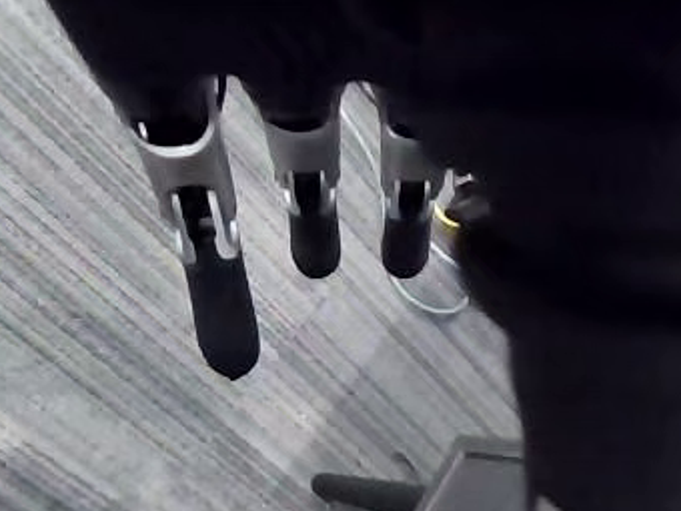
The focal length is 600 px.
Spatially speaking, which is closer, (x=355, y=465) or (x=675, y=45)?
(x=675, y=45)

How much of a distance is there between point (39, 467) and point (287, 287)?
0.925ft

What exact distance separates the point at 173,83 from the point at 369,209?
0.614 meters

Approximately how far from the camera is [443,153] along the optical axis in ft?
0.230

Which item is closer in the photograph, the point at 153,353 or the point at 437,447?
the point at 153,353

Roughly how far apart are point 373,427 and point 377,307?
5.49 inches

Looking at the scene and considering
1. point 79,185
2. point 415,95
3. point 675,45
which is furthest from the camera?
point 79,185

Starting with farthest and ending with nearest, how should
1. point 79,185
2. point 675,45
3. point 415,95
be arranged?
point 79,185 → point 415,95 → point 675,45

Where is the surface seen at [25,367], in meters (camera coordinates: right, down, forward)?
(-0.266, 0.097, 0.530)

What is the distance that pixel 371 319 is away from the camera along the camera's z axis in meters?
0.696

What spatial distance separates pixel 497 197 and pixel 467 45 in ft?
0.049

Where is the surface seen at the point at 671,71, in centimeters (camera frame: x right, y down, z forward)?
(2.6, -1.4, 4.8)

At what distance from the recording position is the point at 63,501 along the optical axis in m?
0.524

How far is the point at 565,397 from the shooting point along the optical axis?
0.061 meters

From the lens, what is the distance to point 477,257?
0.070m

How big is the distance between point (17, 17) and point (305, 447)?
474 mm

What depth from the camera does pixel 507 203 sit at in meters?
0.063

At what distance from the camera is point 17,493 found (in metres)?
0.510

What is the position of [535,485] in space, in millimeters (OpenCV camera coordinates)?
(24, 28, 70)

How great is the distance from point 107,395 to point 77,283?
10.3 cm

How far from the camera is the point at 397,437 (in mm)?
690

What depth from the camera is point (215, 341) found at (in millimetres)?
157

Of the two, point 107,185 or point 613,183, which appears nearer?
point 613,183
